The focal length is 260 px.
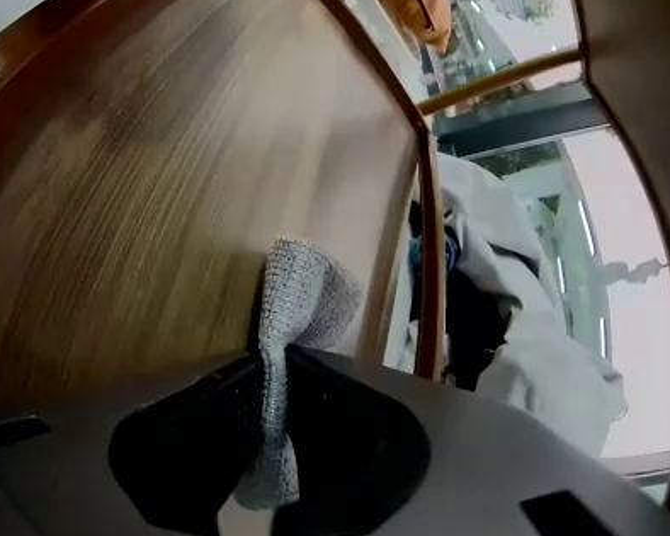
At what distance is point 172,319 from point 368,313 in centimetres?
14.6

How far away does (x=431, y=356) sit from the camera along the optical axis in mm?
221

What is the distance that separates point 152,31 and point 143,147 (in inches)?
1.93

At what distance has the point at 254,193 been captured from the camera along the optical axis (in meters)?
0.105

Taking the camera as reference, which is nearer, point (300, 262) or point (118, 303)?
point (118, 303)

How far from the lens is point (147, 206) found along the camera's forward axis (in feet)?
0.211

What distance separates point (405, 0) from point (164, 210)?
60.1 cm

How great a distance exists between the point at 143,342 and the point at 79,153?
0.199ft

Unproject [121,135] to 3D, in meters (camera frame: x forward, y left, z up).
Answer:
(0.054, 0.064, 0.039)

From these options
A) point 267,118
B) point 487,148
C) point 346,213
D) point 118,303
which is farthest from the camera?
point 487,148

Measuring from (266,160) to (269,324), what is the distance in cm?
7.4

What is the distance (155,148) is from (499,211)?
502 millimetres

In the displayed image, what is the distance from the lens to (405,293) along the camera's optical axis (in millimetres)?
393

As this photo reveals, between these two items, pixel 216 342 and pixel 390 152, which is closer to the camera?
pixel 216 342

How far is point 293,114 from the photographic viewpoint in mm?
125

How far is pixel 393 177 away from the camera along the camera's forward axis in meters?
0.240

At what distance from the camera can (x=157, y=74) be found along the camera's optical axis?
0.060 metres

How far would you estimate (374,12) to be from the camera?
299 mm

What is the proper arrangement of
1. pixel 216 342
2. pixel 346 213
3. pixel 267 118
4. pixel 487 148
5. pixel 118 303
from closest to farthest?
pixel 118 303 < pixel 216 342 < pixel 267 118 < pixel 346 213 < pixel 487 148

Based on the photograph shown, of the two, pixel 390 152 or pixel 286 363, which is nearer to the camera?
pixel 286 363

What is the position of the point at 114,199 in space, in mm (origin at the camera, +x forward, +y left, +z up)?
(55, 63, 18)

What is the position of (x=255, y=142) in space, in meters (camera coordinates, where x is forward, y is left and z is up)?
(0.104, 0.035, 0.057)

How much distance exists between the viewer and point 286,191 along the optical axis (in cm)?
12.3
